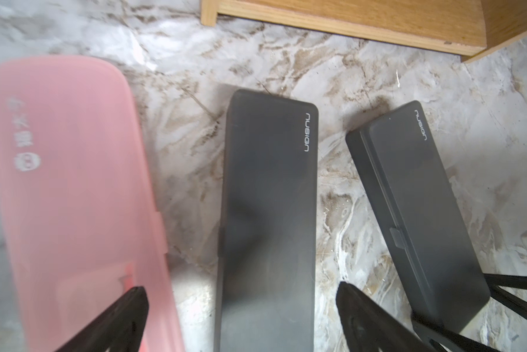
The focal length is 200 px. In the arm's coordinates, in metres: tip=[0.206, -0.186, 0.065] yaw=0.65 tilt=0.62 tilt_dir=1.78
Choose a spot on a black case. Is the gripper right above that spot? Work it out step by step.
Black case: pixel (268, 219)
Where the gripper would land: (228, 272)
Gap right in the picture ≈ 0.027 m
Gap up in the picture ≈ 0.030 m
Picture right, in the arm's axes = (cos(yaw), sin(yaw)) = (cos(0.65), sin(0.65)) = (0.796, 0.605)
Picture up, in the arm's axes = (-sin(yaw), cos(yaw)) = (-0.605, 0.796)
Move = gap right * picture right + gap up * picture up = 0.027 * (0.796, 0.605) + 0.030 * (-0.605, 0.796) = (0.003, 0.040) m
Target = tip + move = (0.206, -0.186) + (0.003, 0.040) = (0.209, -0.146) m
Length of the move = sqrt(0.003^2 + 0.040^2) = 0.040 m
Lined up (within 0.02 m)? 0.040 >= 0.02, so no
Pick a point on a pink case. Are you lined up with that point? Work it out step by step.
Pink case: pixel (82, 218)
Where the gripper would land: (228, 272)
Gap right in the picture ≈ -0.082 m
Gap up in the picture ≈ 0.034 m
Picture right, in the arm's axes = (cos(yaw), sin(yaw)) = (cos(0.65), sin(0.65)) = (0.796, 0.605)
Picture up, in the arm's axes = (-sin(yaw), cos(yaw)) = (-0.605, 0.796)
Move = gap right * picture right + gap up * picture up = -0.082 * (0.796, 0.605) + 0.034 * (-0.605, 0.796) = (-0.086, -0.023) m
Target = tip + move = (0.206, -0.186) + (-0.086, -0.023) = (0.120, -0.209) m
Length of the move = sqrt((-0.086)^2 + (-0.023)^2) = 0.089 m
Lined up (within 0.02 m)? 0.089 >= 0.02, so no
